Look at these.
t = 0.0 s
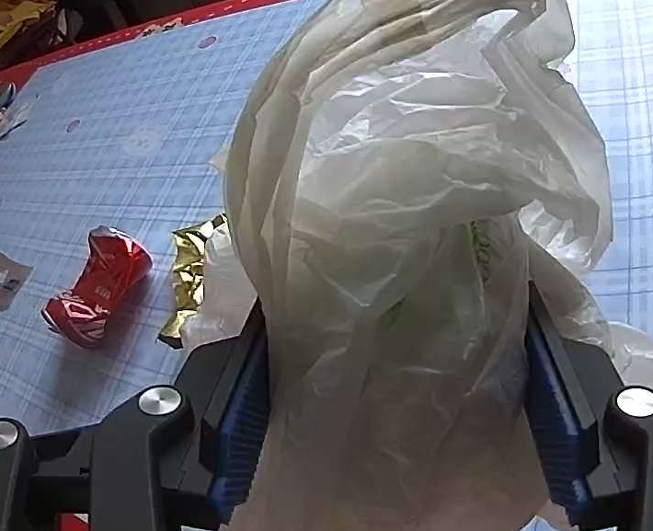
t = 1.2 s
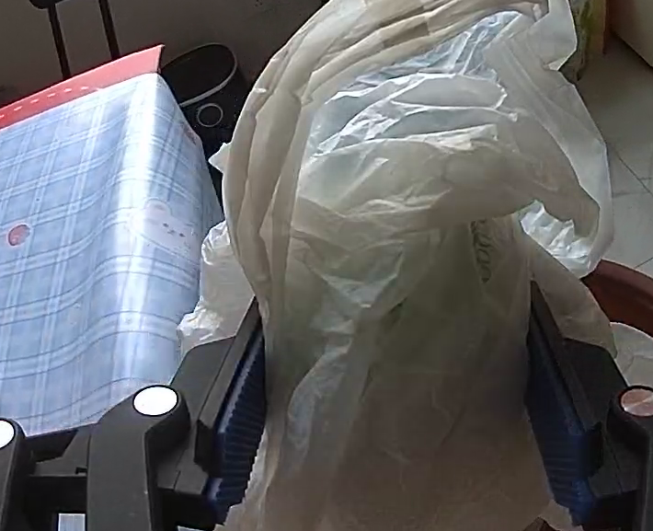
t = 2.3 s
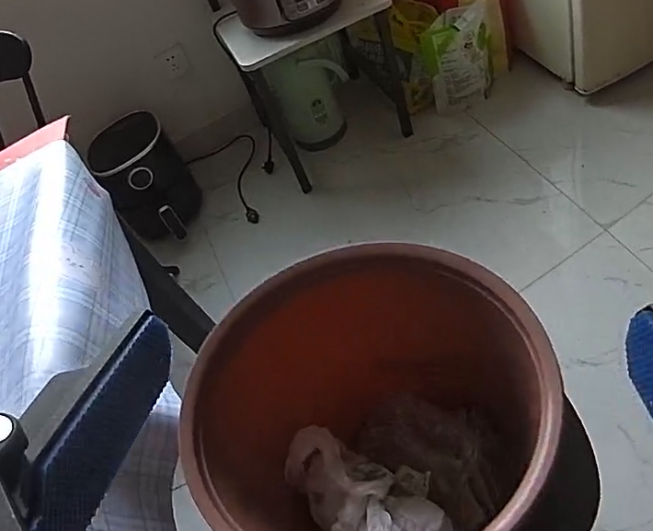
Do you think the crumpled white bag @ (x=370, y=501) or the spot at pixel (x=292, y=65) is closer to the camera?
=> the crumpled white bag @ (x=370, y=501)
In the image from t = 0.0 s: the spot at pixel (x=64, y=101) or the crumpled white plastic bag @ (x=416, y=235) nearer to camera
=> the crumpled white plastic bag @ (x=416, y=235)
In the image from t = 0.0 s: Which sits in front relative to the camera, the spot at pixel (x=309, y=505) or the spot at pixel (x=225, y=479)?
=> the spot at pixel (x=225, y=479)
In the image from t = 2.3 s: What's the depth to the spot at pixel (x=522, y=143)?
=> 1378 mm
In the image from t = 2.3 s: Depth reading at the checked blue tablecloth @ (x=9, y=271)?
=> 505 mm
